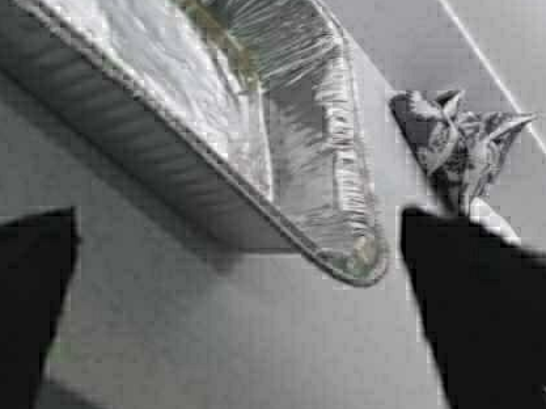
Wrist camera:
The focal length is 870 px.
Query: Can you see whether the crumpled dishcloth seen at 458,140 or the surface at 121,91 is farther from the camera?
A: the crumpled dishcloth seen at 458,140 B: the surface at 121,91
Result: A
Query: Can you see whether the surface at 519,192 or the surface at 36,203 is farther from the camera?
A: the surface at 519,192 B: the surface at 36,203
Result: A
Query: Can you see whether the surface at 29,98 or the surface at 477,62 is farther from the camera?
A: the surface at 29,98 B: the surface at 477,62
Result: B
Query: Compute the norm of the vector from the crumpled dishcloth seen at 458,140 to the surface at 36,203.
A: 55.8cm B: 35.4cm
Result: A
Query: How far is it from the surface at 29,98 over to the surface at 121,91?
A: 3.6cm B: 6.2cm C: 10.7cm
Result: B
